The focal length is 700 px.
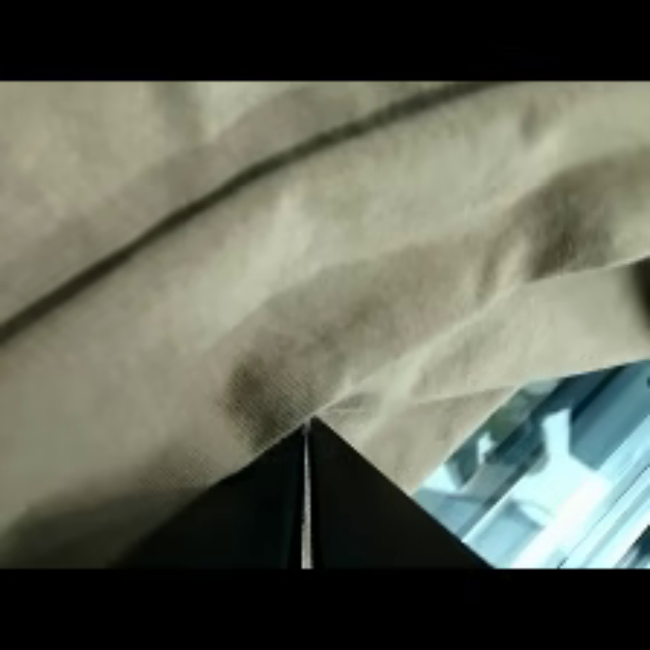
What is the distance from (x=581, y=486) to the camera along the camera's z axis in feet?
1.22

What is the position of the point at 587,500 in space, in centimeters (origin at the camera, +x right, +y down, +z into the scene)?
(15.6, 9.0, 38.3)

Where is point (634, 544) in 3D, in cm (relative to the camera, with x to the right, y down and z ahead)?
(21.5, 13.5, 45.3)

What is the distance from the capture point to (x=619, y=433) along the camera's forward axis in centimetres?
37.1

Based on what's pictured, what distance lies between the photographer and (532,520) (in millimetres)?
354

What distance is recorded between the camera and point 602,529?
420 millimetres

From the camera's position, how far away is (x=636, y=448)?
38.7 cm

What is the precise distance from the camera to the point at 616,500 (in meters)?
0.41

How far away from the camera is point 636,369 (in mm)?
353

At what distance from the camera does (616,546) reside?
0.45 meters

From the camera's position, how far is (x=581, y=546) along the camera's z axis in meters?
0.41
